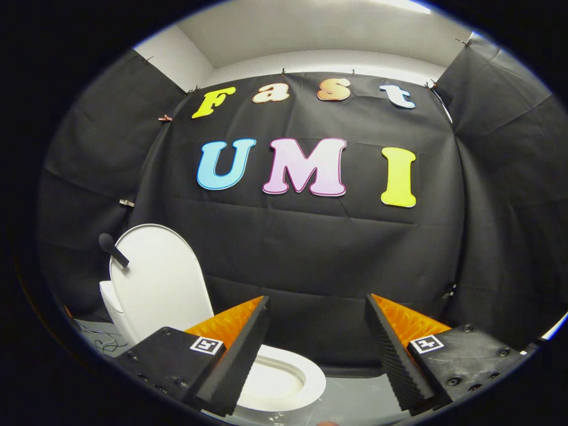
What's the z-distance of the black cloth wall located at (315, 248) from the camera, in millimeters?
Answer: 747 millimeters
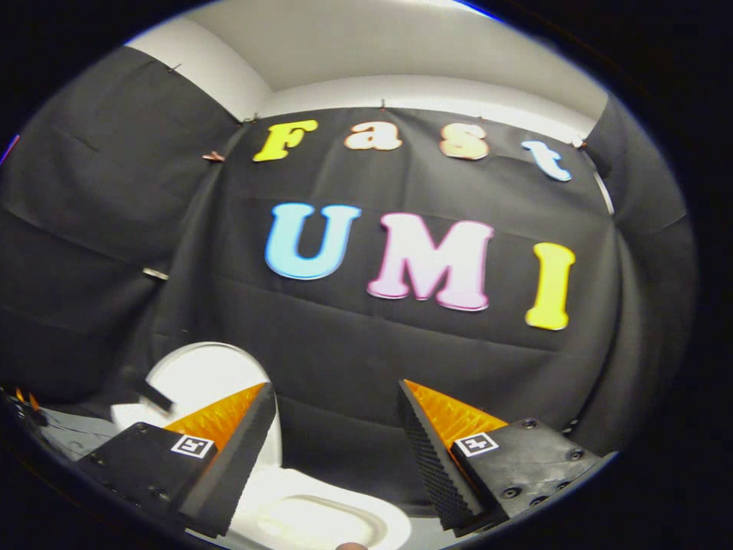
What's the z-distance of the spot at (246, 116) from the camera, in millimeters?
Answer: 1185 millimeters
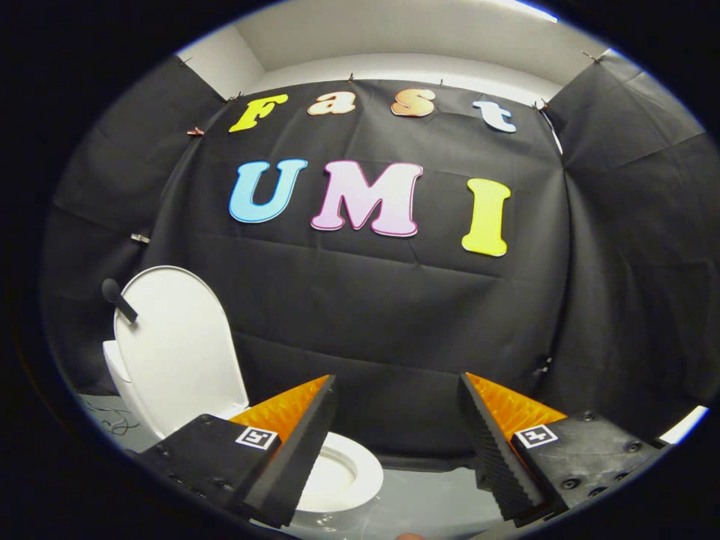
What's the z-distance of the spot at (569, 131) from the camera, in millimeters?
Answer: 630 millimeters
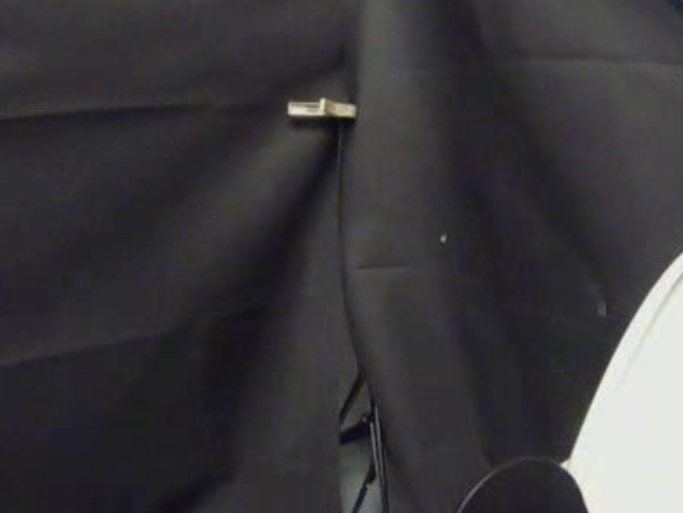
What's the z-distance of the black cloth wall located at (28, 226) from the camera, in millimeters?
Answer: 716 millimeters
